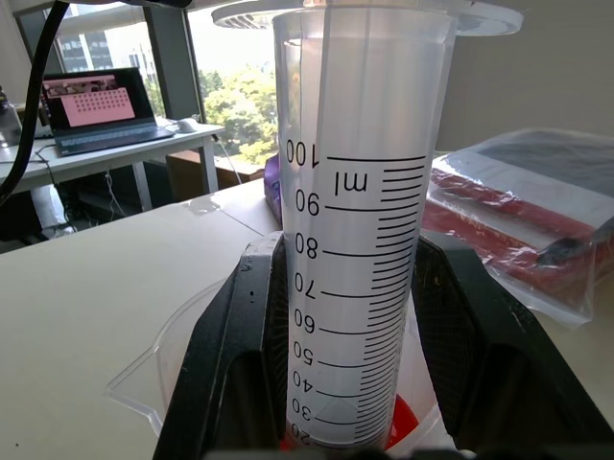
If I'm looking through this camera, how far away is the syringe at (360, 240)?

0.077 m

